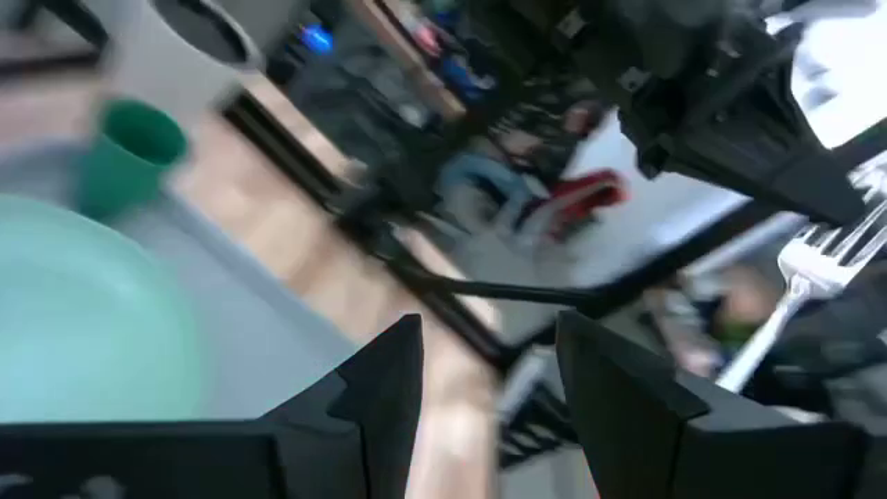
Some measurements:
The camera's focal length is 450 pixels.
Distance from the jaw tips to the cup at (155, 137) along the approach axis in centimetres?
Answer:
33.7 cm.
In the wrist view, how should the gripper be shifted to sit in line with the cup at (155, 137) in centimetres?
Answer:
Left by 28.9 cm and up by 1.6 cm.
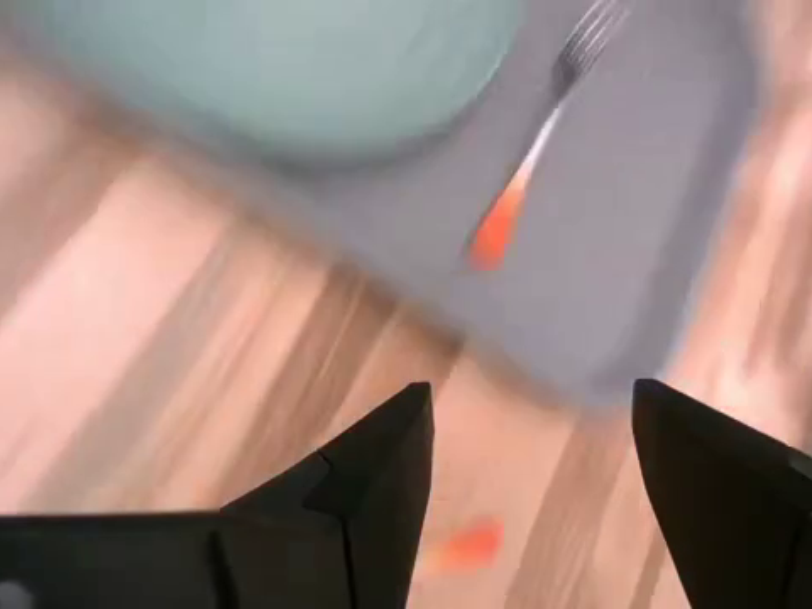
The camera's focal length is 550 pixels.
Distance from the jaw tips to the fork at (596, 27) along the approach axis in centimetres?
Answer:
33.0 cm.
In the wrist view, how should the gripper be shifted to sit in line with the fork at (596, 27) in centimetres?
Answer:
Right by 6.8 cm and up by 11.1 cm.
